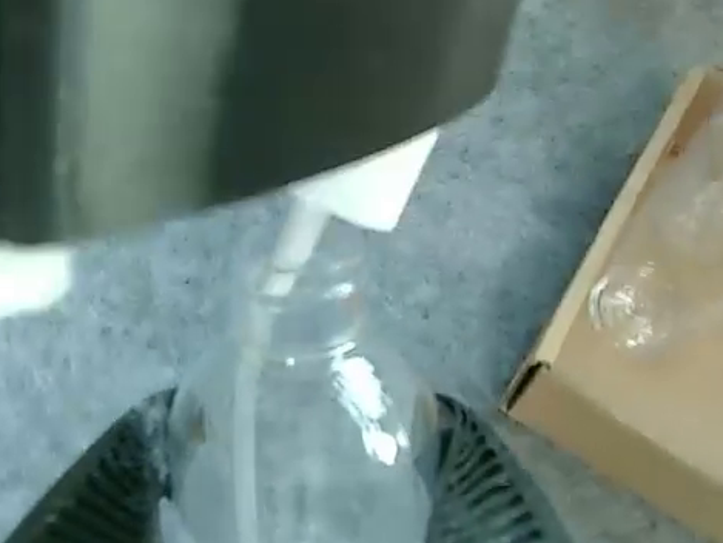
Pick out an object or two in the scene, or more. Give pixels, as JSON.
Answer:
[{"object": "clear bottle", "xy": [329, 519]}]

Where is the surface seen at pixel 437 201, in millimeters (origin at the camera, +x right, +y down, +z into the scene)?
(31, -29, 285)

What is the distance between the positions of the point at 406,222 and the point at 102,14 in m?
0.233

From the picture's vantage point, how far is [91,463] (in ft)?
0.305

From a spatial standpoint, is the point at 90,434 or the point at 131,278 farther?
the point at 131,278

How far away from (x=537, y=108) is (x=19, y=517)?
0.259 meters

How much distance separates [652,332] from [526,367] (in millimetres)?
72

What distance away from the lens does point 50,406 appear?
0.750 ft

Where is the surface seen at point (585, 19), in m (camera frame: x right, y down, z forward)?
(0.110, -0.124, 0.349)

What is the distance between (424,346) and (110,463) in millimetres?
168

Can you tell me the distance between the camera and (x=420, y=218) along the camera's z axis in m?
0.280

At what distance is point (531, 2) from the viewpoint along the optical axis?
0.353 metres

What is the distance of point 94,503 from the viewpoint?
0.286ft

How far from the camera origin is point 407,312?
258mm

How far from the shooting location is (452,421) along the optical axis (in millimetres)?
114

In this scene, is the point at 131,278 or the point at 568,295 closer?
the point at 568,295

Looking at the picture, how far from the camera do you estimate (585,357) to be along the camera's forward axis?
251 mm
